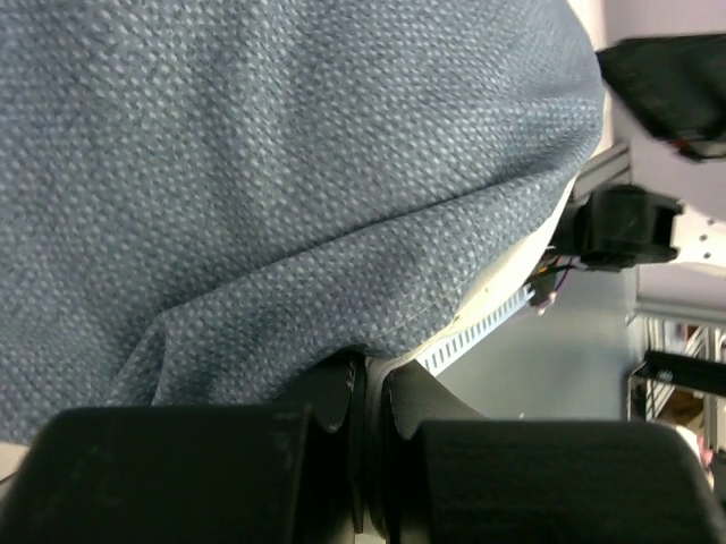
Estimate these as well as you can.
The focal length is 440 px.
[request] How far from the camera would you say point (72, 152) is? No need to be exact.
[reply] Close to 10 cm.
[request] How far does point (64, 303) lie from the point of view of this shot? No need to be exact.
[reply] The camera is 11 cm from point (64, 303).
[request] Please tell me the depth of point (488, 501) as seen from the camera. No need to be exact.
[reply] Maybe 3 cm.
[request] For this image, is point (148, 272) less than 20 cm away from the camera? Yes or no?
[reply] Yes.
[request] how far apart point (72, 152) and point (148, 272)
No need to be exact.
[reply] Around 3 cm.
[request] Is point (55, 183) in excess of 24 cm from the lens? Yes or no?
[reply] No.
